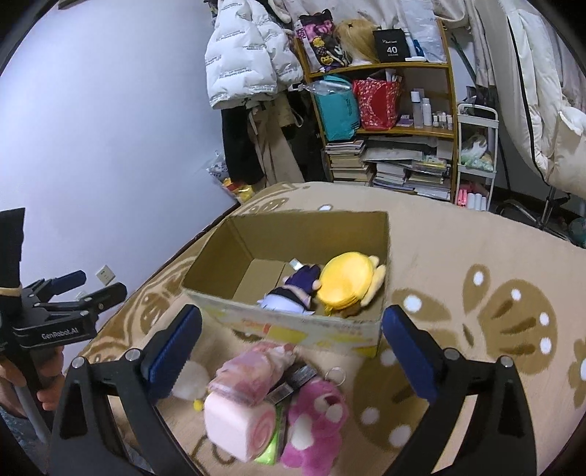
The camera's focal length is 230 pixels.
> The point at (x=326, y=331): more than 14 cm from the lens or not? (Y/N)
Y
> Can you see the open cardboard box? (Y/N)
Y
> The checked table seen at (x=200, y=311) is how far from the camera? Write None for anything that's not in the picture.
None
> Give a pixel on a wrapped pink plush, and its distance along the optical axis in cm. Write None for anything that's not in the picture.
(x=256, y=370), 18.2 cm
